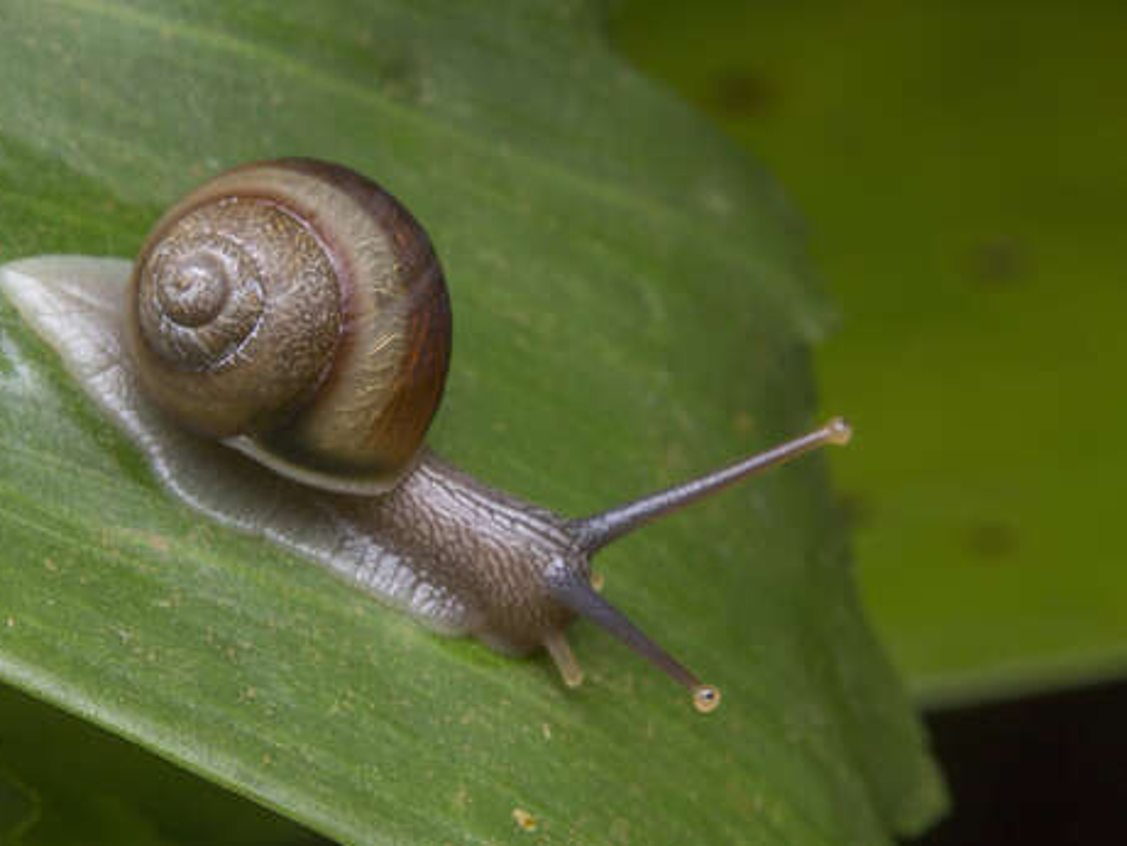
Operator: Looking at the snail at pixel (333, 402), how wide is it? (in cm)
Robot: About 1.8cm, judging by the image.
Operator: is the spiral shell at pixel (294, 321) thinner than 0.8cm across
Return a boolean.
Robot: False
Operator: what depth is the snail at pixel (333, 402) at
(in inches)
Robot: Its depth is about 4.7in.
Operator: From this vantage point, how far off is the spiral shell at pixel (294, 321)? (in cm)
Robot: 11.6cm from the camera.
